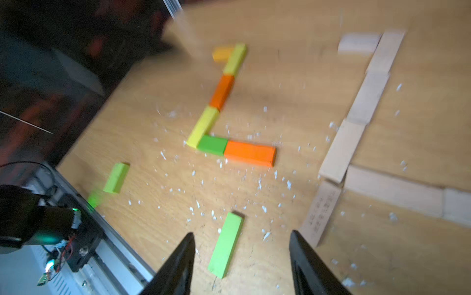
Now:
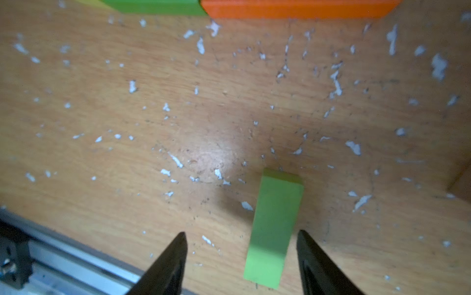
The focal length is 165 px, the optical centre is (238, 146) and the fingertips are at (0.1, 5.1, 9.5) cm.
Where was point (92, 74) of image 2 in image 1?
[181, 166]
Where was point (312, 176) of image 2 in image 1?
[248, 219]
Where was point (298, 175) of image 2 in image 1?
[243, 218]
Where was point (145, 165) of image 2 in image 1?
[184, 204]
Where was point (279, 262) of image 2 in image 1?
[225, 261]
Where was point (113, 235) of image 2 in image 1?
[150, 241]
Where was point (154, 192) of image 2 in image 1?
[182, 218]
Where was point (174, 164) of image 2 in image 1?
[196, 205]
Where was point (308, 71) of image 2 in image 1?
[251, 178]
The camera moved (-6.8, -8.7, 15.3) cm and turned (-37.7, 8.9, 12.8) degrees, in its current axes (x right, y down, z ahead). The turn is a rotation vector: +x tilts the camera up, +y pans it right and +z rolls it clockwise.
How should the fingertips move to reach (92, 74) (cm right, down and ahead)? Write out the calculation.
Same point in image 1: (181, 166)
Lens distortion: small
With the camera's turn undone = (181, 166) rotated by (37.7, -8.9, -12.8) degrees = (133, 65)
Parallax in x = 133 − 92 = 41 px
Pixels from centre = 133 − 238 = -105 px
Depth = (focal length × move right − pixels from centre × move ahead) ÷ parallax = (165 × (-6.8) − (-105) × 15.3) ÷ 41 = (-1122 − (-1606.5)) ÷ 41 = 484.5 ÷ 41 = 11.8 cm
Right of the camera ≈ -10.4 cm
Down from the camera ≈ -4.8 cm
From the fingertips = (right, down, depth) − fingertips = (-10.4, -4.8, 11.8) − (0.1, 5.1, 9.5) = (-10.5, -9.9, 2.3) cm
Between the fingers? no
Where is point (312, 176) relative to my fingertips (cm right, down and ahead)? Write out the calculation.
Same point in image 1: (248, 219)
Lens distortion: small
With the camera's turn undone = (248, 219) rotated by (37.7, -8.9, -12.8) degrees = (225, 105)
Parallax in x = 225 − 312 = -87 px
Pixels from centre = 225 − 238 = -13 px
Depth = (focal length × move right − pixels from centre × move ahead) ÷ parallax = (165 × (-6.8) − (-13) × 15.3) ÷ (-87) = (-1122 − (-198.9)) ÷ (-87) = -923.1 ÷ (-87) = 10.6 cm
Right of the camera = (x − centre x) × depth ÷ focal length = (312 − 238) × 10.6 ÷ 165 = 4.8 cm
Down from the camera = (y − centre y) × depth ÷ focal length = (176 − 146) × 10.6 ÷ 165 = 1.9 cm
From the fingertips = (right, down, depth) − fingertips = (4.8, 1.9, 10.6) − (0.1, 5.1, 9.5) = (4.7, -3.2, 1.1) cm
Between the fingers? no
